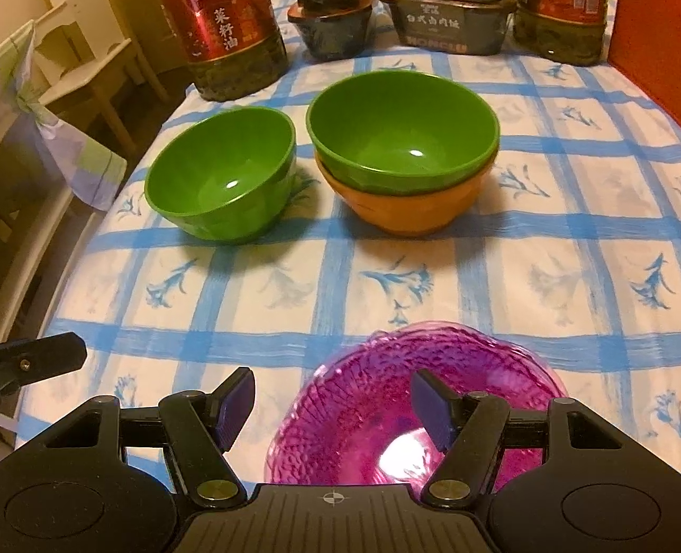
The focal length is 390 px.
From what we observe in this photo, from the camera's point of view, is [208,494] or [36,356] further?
[36,356]

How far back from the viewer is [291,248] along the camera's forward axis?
35.1 centimetres

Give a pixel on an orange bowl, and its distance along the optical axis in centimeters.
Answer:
[414, 211], 27.5 centimeters

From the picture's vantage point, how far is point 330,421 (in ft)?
0.78

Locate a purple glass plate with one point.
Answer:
(378,400)

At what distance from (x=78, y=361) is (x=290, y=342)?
0.551ft

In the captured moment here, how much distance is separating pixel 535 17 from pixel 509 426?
60.0 cm

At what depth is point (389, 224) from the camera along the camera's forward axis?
304 millimetres

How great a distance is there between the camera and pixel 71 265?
0.75m

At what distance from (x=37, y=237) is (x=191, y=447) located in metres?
0.94

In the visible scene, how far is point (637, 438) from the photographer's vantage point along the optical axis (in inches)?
7.98

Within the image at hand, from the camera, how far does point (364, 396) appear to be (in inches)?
9.69

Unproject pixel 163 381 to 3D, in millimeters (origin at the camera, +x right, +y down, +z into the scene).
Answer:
(-148, 88, 301)

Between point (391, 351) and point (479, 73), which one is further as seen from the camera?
point (479, 73)

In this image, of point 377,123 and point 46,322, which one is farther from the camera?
point 46,322

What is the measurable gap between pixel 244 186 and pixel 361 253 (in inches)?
5.70

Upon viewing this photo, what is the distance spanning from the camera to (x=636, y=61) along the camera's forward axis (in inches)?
15.30

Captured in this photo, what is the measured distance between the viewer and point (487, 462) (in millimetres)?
65

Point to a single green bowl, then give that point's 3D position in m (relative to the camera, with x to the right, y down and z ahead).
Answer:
(223, 174), at (-0.121, -0.106, 0.390)

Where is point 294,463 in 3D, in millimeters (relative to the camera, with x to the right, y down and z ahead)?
(-27, 112, 217)
